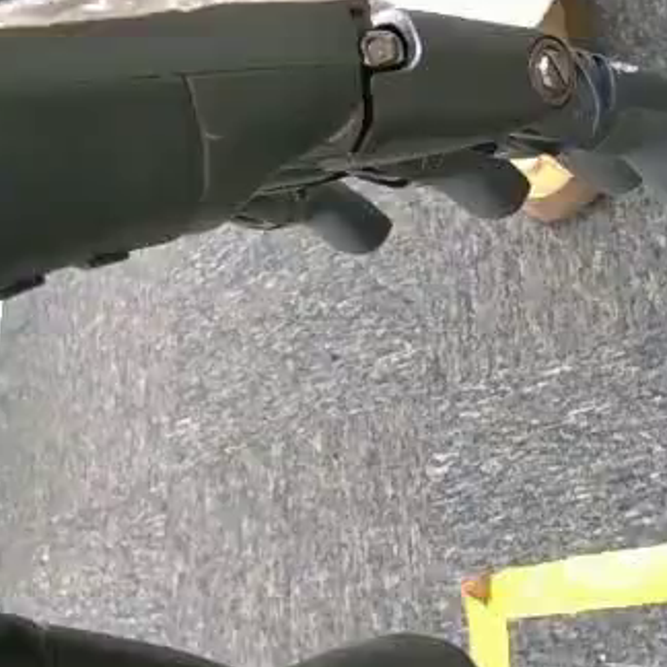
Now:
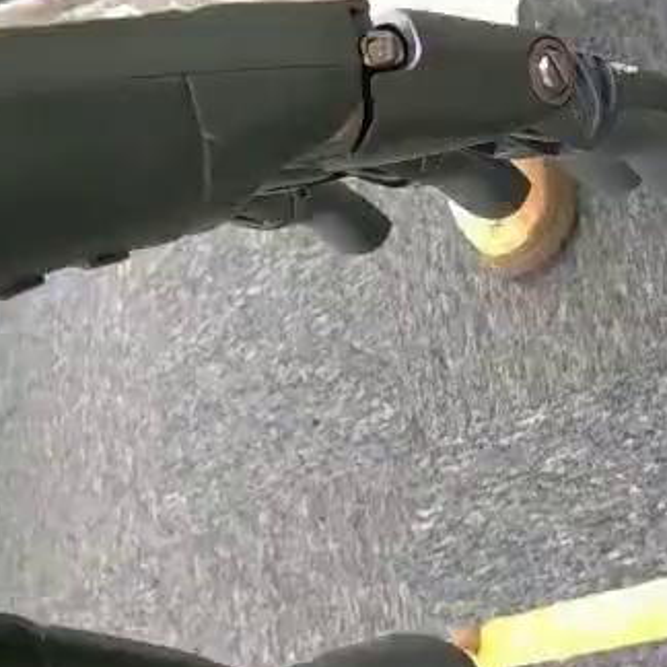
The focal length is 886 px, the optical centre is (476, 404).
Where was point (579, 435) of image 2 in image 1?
[605, 389]
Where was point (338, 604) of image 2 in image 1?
[347, 541]
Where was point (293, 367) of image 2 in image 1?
[313, 299]
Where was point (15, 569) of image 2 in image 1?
[25, 484]
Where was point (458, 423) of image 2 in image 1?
[480, 368]
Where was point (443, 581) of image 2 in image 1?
[456, 527]
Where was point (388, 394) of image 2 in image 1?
[410, 333]
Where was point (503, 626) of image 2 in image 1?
[514, 577]
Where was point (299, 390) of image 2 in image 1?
[319, 323]
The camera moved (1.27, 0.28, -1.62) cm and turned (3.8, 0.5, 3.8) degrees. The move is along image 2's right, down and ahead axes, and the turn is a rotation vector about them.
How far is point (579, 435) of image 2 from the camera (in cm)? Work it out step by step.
Match in image 1: (605, 389)
Lens distortion: small
Corrected for the turn = (605, 389) rotated by (-3.8, -0.5, -3.8) degrees = (598, 439)
Shift in x = 598 - 579 = 19 px
Pixels from centre = 598 - 476 = 122 px
Depth = (focal length * move right - pixels from centre * move ahead) / shift = (886 * 1.27 - 122 * (-1.62)) / 19 = (1125.22 - (-197.64)) / 19 = 1322.86 / 19 = 69.6 cm
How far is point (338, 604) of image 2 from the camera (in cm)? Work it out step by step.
Match in image 1: (347, 541)
Lens distortion: small
Corrected for the turn = (347, 541) rotated by (-3.8, -0.5, -3.8) degrees = (349, 611)
Shift in x = 349 - 338 = 11 px
Pixels from centre = 349 - 476 = -127 px
Depth = (focal length * move right - pixels from centre * move ahead) / shift = (886 * 1.27 - (-127) * (-1.62)) / 11 = (1125.22 - 205.74) / 11 = 919.48 / 11 = 83.6 cm
